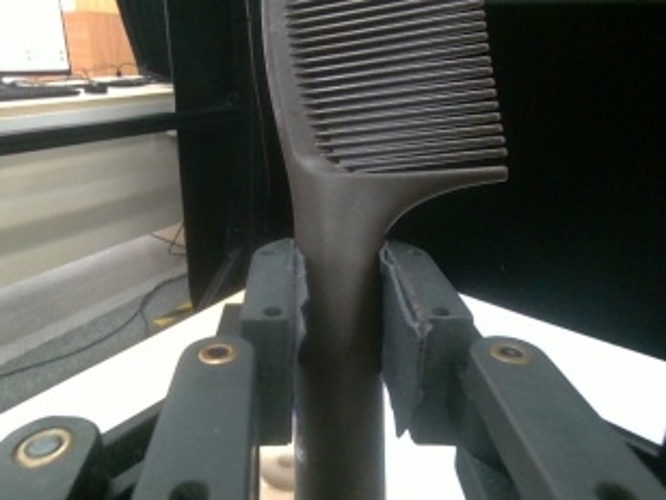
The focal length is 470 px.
lens-to-spot at (494, 226) distance:
649 mm.
comb pixel:
(375, 130)
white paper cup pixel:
No white paper cup visible.
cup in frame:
No.
